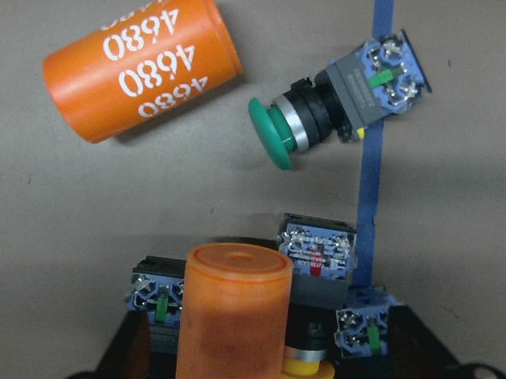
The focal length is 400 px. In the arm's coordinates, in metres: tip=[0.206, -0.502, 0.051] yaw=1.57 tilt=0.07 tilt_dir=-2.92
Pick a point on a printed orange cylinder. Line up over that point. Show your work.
Printed orange cylinder: at (167, 52)
Spot straight below the gripper: (264, 317)
Gap right in the picture ≈ -0.039 m
Gap up in the picture ≈ 0.109 m
Picture right, in the arm's axes = (cos(yaw), sin(yaw)) = (cos(1.57), sin(1.57)) = (0.001, 1.000)
Picture up, in the arm's axes = (-sin(yaw), cos(yaw)) = (-1.000, 0.001)
Move = gap right × picture right + gap up × picture up = -0.039 × (0.001, 1.000) + 0.109 × (-1.000, 0.001) = (-0.109, -0.039) m
New position = tip + move = (0.206, -0.502) + (-0.109, -0.039) = (0.097, -0.541) m
Length of the move = √((-0.109)² + (-0.039)²) = 0.116 m
Already lined up (within 0.02 m)? 0.116 ≥ 0.02, so no
